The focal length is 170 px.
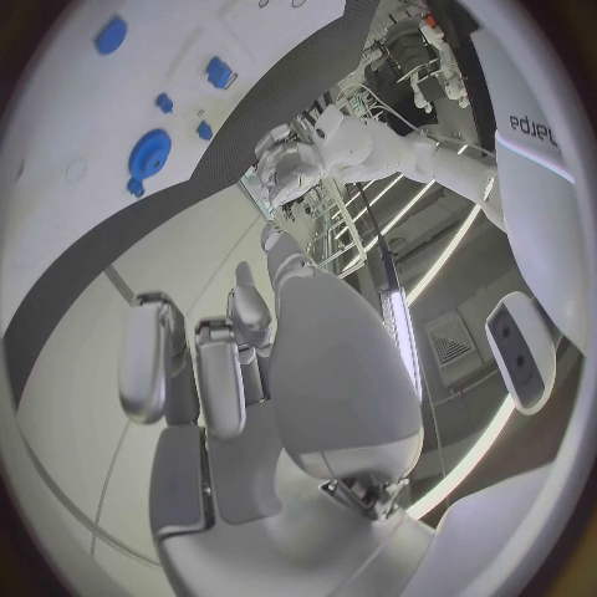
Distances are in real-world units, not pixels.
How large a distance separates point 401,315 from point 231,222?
1.23 m

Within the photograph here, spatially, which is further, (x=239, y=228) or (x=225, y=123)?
(x=239, y=228)

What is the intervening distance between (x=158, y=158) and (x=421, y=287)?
2.20 meters

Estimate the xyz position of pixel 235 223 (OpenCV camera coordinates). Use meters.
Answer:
(-0.455, -0.478, 1.237)

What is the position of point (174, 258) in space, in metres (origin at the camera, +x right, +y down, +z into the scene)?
(-0.800, -0.220, 0.961)

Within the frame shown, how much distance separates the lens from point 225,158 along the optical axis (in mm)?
375

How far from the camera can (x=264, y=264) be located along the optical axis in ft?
4.62

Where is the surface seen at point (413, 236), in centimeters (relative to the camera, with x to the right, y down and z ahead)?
(287.6, -118.7, 333.5)

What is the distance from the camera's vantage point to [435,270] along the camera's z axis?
4.941 ft

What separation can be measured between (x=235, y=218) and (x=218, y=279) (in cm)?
41.1

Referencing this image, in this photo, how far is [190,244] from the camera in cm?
102.9

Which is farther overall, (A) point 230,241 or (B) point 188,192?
(A) point 230,241

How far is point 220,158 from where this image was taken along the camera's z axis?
0.35m

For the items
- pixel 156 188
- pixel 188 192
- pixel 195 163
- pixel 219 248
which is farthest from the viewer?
pixel 219 248

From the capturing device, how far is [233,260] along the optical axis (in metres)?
1.25

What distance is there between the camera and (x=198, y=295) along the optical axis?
1087 millimetres

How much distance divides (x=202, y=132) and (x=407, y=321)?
29.32 inches

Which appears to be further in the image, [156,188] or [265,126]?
[265,126]

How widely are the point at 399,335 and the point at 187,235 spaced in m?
1.31

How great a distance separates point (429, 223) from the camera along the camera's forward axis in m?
2.95

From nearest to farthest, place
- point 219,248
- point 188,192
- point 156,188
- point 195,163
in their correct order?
point 156,188, point 195,163, point 188,192, point 219,248

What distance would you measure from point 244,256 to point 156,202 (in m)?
1.07

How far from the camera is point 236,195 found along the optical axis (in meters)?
1.22
